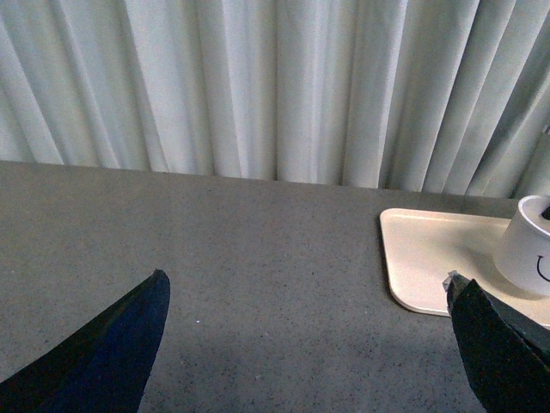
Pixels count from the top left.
What distance is the curtain seen at (259, 86) from the camera at in inches? Tell me briefly.
Answer: About 24.9 inches.
Between the spot at (74, 150) and the curtain seen at (259, 86), how far is it in inches? Tell me briefly.
Answer: About 17.7 inches, straight-line.
Camera-to-spot at (529, 124) range in inches? Answer in a sentence.
Answer: It's about 22.9 inches away.
Distance of the spot at (503, 170) from the lens in inches? Tell me briefly.
Answer: Roughly 25.4 inches from the viewpoint.
Find the depth of the spot at (25, 339). In inches, please. Tell me briefly.
Answer: About 14.6 inches.
How far back from the spot at (137, 235) is the spot at (74, 150) along the optical axis in inches? Tell me briefly.
Answer: 8.7 inches, approximately.
